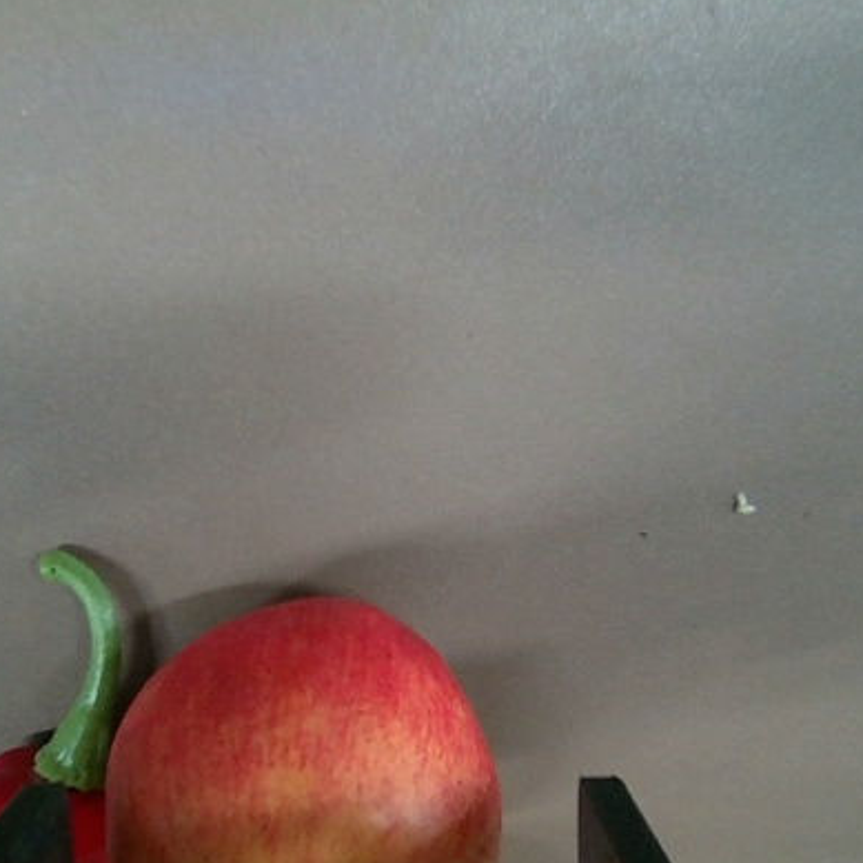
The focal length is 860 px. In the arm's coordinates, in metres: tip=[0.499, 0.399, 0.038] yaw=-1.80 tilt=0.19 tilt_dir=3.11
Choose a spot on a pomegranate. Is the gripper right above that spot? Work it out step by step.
Pomegranate: pixel (307, 779)
Where the gripper would land: (326, 795)
Offset right in the image: about -0.002 m
Offset up in the image: about 0.021 m
Image right, in the arm's axes = (cos(yaw), sin(yaw)) = (cos(-1.80), sin(-1.80)) = (-0.227, -0.974)
Image up, in the arm's axes = (-sin(yaw), cos(yaw)) = (0.974, -0.227)
Move = offset right * image right + offset up * image up = -0.002 * (-0.227, -0.974) + 0.021 * (0.974, -0.227) = (0.021, -0.003) m
Target = tip + move = (0.499, 0.399) + (0.021, -0.003) = (0.520, 0.396) m
Distance to move = sqrt(0.021^2 + (-0.003)^2) = 0.021 m
Lined up (within 0.02 m)? 0.021 >= 0.02, so no
